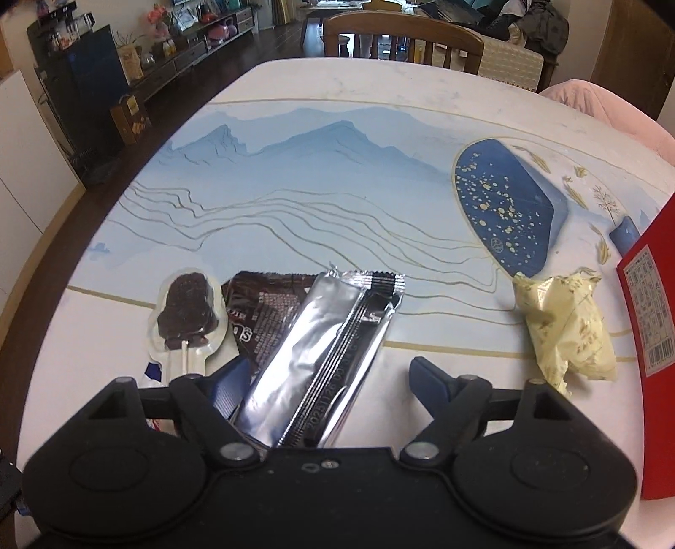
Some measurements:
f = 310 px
Prompt: How much further from the camera does the table at pixel (x=295, y=127) appear to be than the silver wrapped bar at pixel (x=325, y=351) in m? No need to be exact.
Response: 0.14

Prompt: How much further from the camera does pixel (x=581, y=188) appear to be than pixel (x=377, y=248) in m? No need to be exact.
Response: 0.04

Prompt: How much further from the camera does pixel (x=234, y=170) appear to be than pixel (x=176, y=243) in m? No need to be exact.
Response: 0.04

